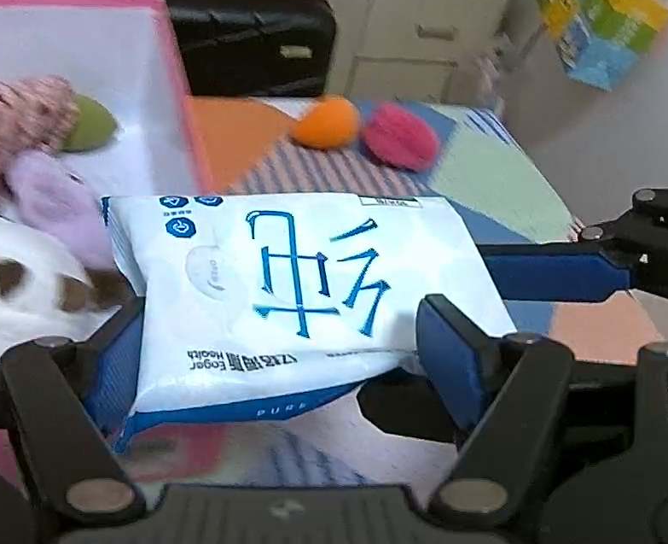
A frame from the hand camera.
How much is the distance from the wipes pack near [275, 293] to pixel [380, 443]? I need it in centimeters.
My estimate is 20.2 cm.
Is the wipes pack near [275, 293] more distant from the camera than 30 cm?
no
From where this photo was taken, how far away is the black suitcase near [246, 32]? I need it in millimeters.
That's 931 mm.
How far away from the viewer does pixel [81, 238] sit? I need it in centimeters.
Around 30.6 cm.
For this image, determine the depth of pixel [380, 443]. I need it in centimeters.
Its depth is about 33.1 cm.
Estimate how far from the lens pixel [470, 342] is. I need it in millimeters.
That's 122 mm.
